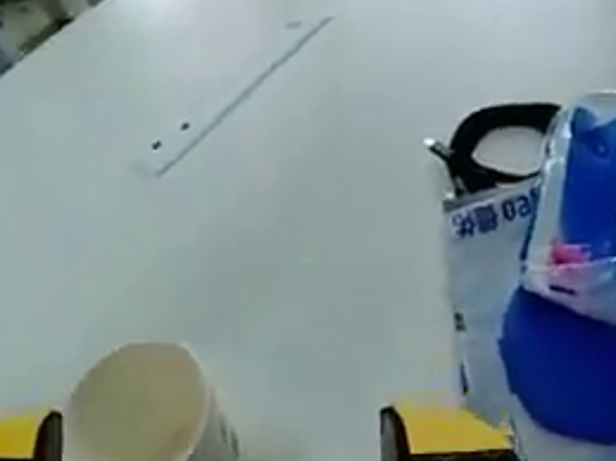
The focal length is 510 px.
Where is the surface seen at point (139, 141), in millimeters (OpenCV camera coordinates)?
(-166, -89, 475)

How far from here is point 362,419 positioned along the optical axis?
0.245 metres

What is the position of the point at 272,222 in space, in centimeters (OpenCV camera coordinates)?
(-2.5, -0.6, 35.4)

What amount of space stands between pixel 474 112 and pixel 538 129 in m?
0.052

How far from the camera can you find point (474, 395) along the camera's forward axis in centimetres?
22.4

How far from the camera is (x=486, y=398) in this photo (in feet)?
0.734

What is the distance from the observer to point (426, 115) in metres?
0.390

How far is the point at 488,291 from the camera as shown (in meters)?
0.267

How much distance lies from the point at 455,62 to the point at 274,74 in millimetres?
180

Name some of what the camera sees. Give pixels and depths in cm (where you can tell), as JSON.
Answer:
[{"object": "white table", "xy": [181, 236], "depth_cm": 36.7}, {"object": "flat strip", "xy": [241, 93], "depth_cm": 48.5}, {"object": "paper cup", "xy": [153, 431], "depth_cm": 21.0}, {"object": "black coiled cable", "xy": [495, 143]}]

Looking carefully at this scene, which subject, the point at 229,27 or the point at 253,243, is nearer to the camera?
the point at 253,243

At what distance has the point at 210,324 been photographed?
1.007 ft

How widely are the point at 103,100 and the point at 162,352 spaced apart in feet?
1.488

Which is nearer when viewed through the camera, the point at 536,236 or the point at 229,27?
the point at 536,236

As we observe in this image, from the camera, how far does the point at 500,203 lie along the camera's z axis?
0.291 m

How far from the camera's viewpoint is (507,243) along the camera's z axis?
0.924ft

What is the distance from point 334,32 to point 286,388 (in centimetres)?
39.9

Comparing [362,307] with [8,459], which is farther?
[362,307]
